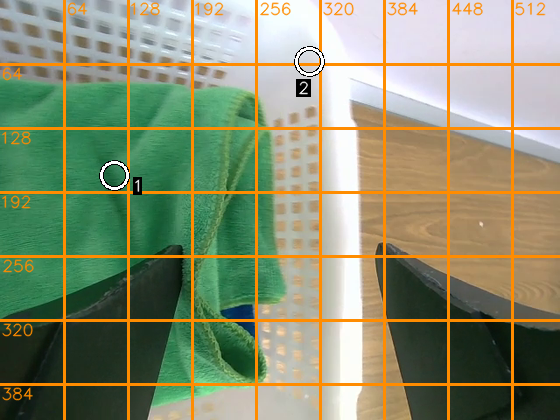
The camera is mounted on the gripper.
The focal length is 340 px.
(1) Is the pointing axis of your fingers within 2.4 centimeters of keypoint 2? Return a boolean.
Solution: false
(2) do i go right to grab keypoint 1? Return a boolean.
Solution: false
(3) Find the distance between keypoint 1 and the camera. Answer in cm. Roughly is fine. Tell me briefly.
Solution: The scene depth at keypoint 1 is 16 centimeters.
